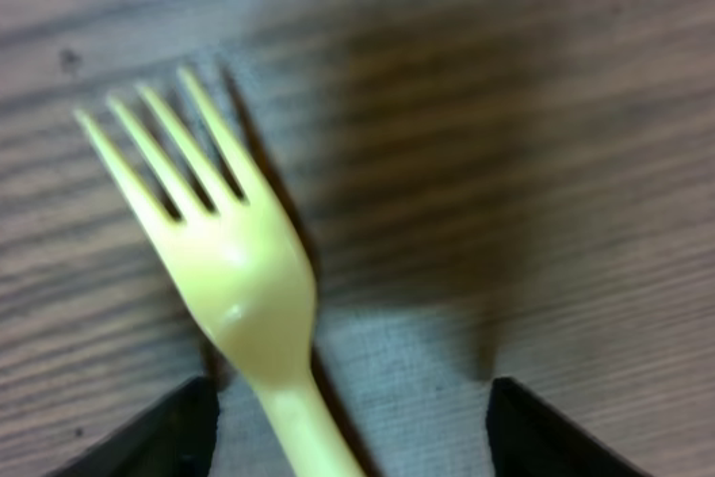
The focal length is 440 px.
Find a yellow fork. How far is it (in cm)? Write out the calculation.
Location: (230, 251)
Edges: (192, 315), (302, 251)
Apparent size = √((302 − 192)² + (315 − 251)²) = 127 px
Actual size ≈ 2.5 cm
Depth = focal length × actual size / apparent size = 440 × 2.5 / 127 = 8.7 cm
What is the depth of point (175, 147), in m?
0.08
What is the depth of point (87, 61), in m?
0.07
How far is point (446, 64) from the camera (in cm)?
7.4
